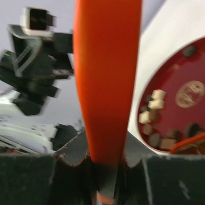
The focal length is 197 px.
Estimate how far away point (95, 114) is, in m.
0.062
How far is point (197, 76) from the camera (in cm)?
45.7
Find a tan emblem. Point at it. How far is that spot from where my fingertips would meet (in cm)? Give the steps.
Where the fingertips would meet: at (105, 119), depth ≈ 15.0 cm
Tan emblem: at (190, 93), depth ≈ 44.6 cm
Ahead = object depth - fingertip depth = 44.6 - 15.0 = 29.6 cm
Right of the fingertips ≈ 19.0 cm
Down from the fingertips ≈ -2.4 cm
Total distance = √(ahead² + right² + down²) = √(29.6² + 19.0² + (-2.4)²) = 35.3 cm
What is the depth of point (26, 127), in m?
0.598
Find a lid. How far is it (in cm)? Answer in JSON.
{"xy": [108, 55], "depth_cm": 5.0}
